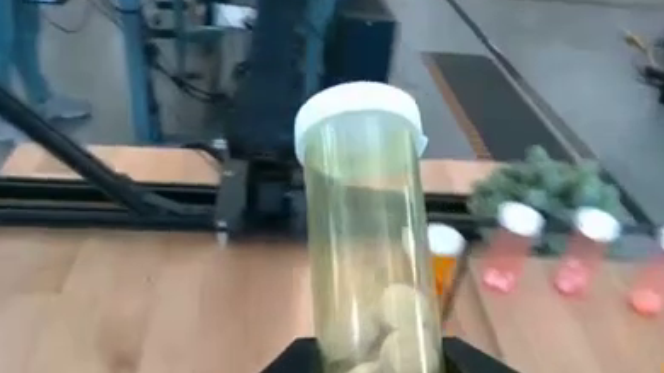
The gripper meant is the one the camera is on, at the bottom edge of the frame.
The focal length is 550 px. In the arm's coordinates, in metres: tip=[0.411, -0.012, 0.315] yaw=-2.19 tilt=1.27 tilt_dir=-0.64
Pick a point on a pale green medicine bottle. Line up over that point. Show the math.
Pale green medicine bottle: pixel (373, 259)
Where the gripper would land: (386, 363)
Error right in the picture: about -0.004 m
Error up in the picture: about 0.006 m
Picture right, in the arm's axes = (cos(yaw), sin(yaw)) = (cos(-2.19), sin(-2.19)) = (-0.580, -0.814)
Picture up, in the arm's axes = (-sin(yaw), cos(yaw)) = (0.814, -0.580)
Move = error right * picture right + error up * picture up = -0.004 * (-0.580, -0.814) + 0.006 * (0.814, -0.580) = (0.007, 0.000) m
Goal = tip + move = (0.411, -0.012) + (0.007, 0.000) = (0.418, -0.012) m
Length of the move = sqrt(0.007^2 + 0.000^2) = 0.007 m
Lined up before the move (within 0.02 m)? 0.007 < 0.02, so yes
